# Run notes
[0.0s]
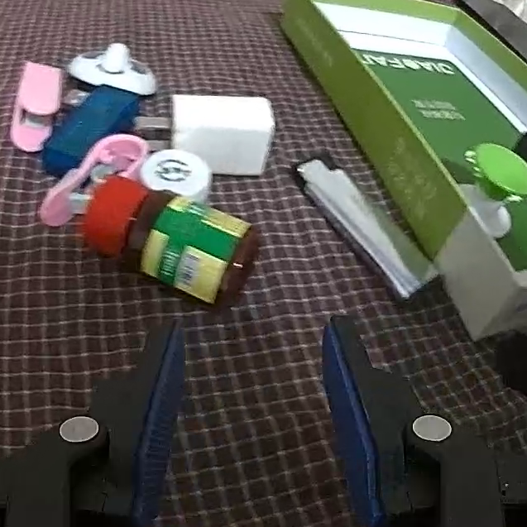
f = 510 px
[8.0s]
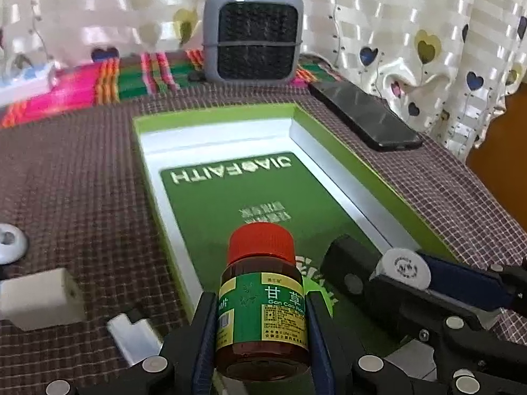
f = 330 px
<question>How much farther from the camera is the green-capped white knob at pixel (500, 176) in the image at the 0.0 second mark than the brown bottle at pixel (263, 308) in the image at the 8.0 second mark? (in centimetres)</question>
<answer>10.2 cm</answer>
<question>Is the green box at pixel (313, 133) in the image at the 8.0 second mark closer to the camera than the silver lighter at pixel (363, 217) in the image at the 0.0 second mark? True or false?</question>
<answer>False</answer>
